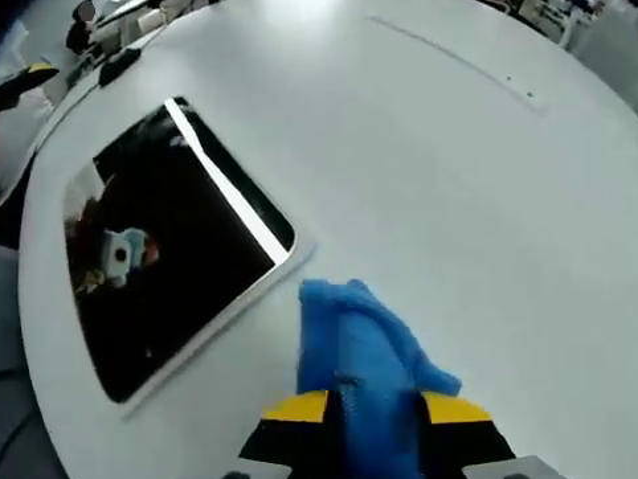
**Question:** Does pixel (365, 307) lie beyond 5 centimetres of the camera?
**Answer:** yes

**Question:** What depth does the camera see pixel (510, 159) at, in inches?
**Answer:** Roughly 7.3 inches from the viewpoint.

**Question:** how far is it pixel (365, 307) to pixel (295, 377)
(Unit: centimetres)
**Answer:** Just about 5.1 centimetres.

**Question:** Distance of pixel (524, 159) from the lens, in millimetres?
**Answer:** Maybe 185 millimetres.

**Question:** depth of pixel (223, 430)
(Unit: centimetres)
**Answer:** About 11.1 centimetres.

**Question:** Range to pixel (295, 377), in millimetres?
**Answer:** Around 123 millimetres.

